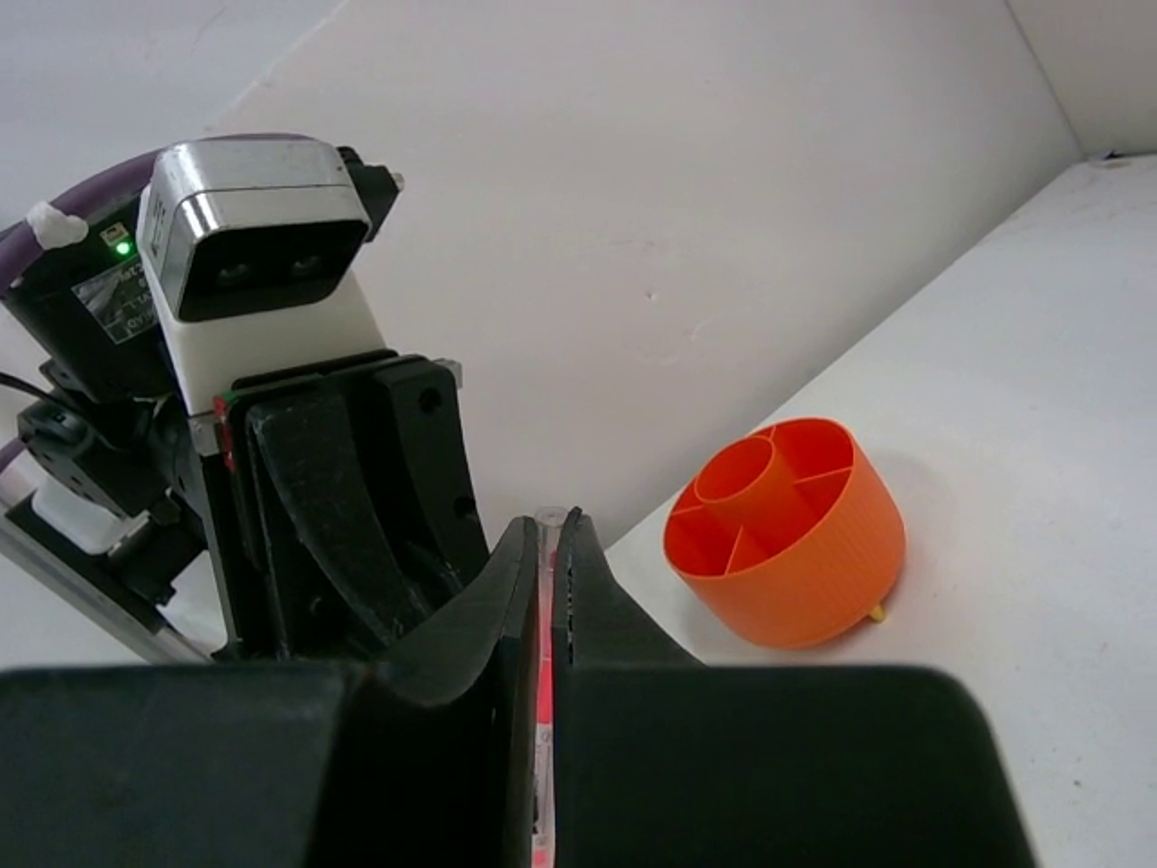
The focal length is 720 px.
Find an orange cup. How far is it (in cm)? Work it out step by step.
Pixel: (785, 532)
Edge pixels: (736, 442), (833, 636)
Size in pixels = √((833 − 736)² + (636 − 442)²) = 217 px
Actual size ≈ 14.1 cm
Distance = focal length × actual size ÷ size in pixels = 720 × 14.1 ÷ 217 = 46.8 cm
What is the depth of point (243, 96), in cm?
62.5
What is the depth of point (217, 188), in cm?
15.0
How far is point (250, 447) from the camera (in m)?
0.176
